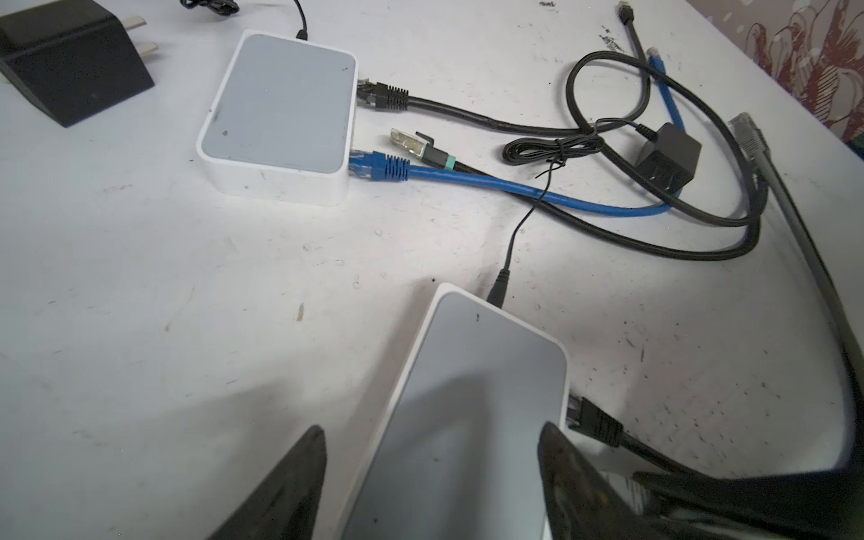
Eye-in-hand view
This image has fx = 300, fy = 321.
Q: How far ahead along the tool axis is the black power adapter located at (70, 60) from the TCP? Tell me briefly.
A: That'd be 0.108 meters.
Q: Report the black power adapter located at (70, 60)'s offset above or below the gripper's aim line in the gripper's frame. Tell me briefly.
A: 0.103 meters up relative to the gripper axis.
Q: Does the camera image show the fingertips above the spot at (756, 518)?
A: Yes.
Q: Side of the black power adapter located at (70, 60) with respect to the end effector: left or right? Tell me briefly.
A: Left, that's it.
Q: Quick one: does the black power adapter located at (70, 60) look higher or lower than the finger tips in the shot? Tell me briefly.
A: The black power adapter located at (70, 60) is higher in the shot.
